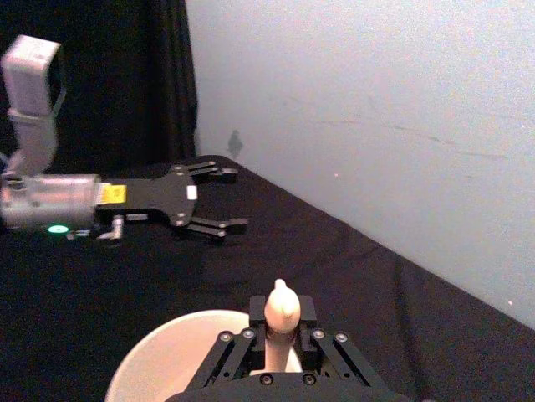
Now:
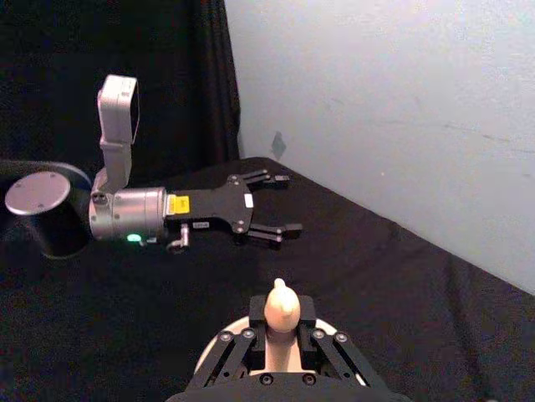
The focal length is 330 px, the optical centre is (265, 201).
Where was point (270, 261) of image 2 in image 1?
[217, 258]
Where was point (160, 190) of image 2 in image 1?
[92, 177]
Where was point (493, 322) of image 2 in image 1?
[436, 320]
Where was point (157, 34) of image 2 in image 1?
[110, 22]
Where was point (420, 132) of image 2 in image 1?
[371, 133]
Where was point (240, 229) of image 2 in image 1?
[179, 222]
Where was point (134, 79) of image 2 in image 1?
[54, 44]
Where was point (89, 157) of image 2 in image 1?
hidden
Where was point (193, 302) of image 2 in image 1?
[129, 304]
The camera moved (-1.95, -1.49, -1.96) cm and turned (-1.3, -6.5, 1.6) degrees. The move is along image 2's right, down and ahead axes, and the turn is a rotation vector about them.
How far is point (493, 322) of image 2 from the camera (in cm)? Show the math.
In image 1: (436, 320)
Lens distortion: small
With the camera's turn undone = (436, 320) rotated by (1.3, 6.5, -1.6) degrees = (488, 314)
Disparity in y = 314 - 322 = -8 px, too small to triangulate
Depth by eye ≈ 36.5 cm
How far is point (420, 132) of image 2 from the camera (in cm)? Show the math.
In image 1: (371, 133)
Lens distortion: small
With the camera's turn undone = (371, 133) rotated by (1.3, 6.5, -1.6) degrees = (413, 118)
Disparity in y = 118 - 132 = -14 px
Pixels from centre = 118 - 201 = -83 px
Depth = (focal length * move down - pixels from centre * move ahead) / disparity = (330 * (-1.49) - (-83) * (-1.96)) / (-14) = (-491.7 - 162.68) / (-14) = -654.38 / (-14) = 46.7 cm
